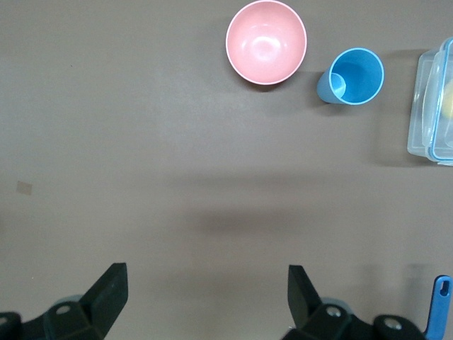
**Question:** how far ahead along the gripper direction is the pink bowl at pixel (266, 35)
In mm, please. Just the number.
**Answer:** 352

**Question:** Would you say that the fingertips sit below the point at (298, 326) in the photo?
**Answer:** no

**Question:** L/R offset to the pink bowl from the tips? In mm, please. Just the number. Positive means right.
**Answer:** 82

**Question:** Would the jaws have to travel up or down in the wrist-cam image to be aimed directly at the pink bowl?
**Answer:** up

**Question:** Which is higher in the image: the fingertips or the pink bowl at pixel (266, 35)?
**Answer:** the pink bowl at pixel (266, 35)

